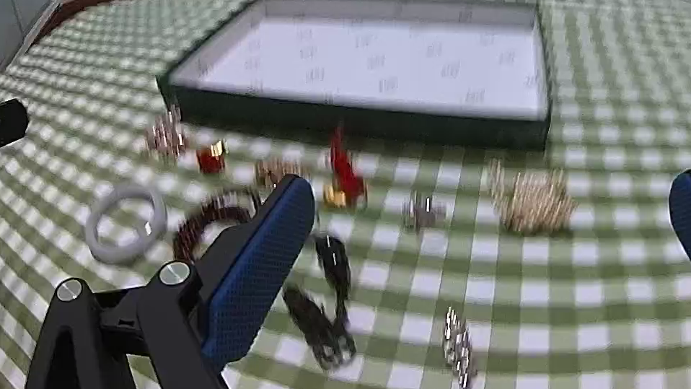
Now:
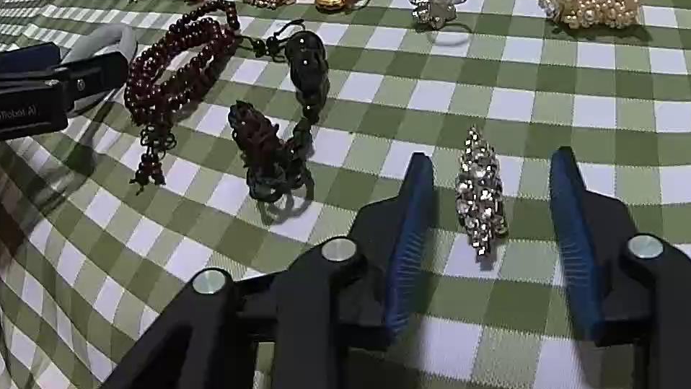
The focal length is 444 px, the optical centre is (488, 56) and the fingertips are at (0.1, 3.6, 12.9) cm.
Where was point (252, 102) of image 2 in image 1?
[295, 284]
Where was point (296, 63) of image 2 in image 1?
[326, 258]
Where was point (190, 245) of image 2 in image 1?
[270, 386]
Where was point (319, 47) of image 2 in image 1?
[341, 249]
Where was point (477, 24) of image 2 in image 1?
[451, 224]
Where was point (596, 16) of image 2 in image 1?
[536, 224]
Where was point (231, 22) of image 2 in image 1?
[256, 207]
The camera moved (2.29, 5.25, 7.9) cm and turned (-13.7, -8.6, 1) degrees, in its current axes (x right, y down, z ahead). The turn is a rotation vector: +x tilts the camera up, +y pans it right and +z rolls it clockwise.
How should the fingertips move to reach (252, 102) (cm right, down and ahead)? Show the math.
Same point in image 1: (295, 284)
Lens distortion: too large to triangulate
Estimated depth ≈ 16.1 cm
Right of the camera ≈ -9.6 cm
Down from the camera ≈ 1.8 cm
From the fingertips = (right, down, depth) − fingertips = (-9.6, 1.8, 16.1) − (0.1, 3.6, 12.9) = (-9.7, -1.8, 3.2) cm
Would the fingertips close on that exact spot? no
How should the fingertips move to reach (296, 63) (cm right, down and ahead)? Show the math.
Same point in image 1: (326, 258)
Lens distortion: too large to triangulate
Estimated depth ≈ 15.8 cm
Right of the camera ≈ -7.3 cm
Down from the camera ≈ 0.2 cm
From the fingertips = (right, down, depth) − fingertips = (-7.3, 0.2, 15.8) − (0.1, 3.6, 12.9) = (-7.4, -3.4, 2.9) cm
Would the fingertips close on that exact spot? no
